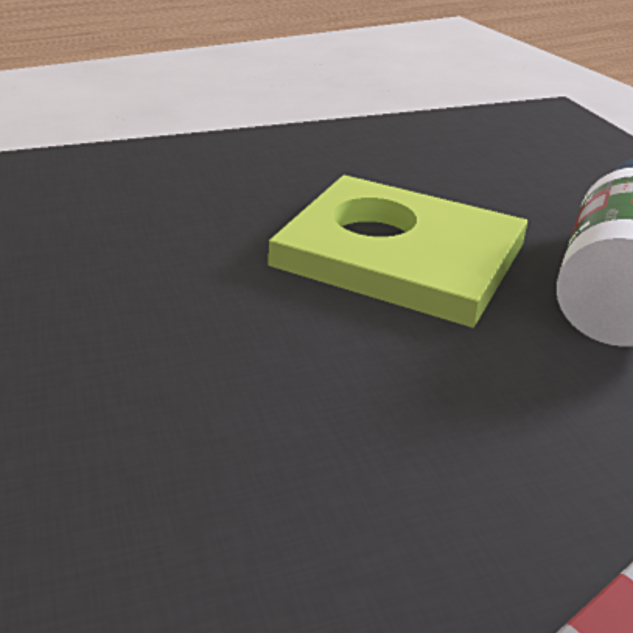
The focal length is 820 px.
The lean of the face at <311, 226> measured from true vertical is 90 deg.
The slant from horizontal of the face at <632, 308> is 90 deg.
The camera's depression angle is 35 deg.
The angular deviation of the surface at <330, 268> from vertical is 1 deg.
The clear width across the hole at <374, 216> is 1.4 inches.
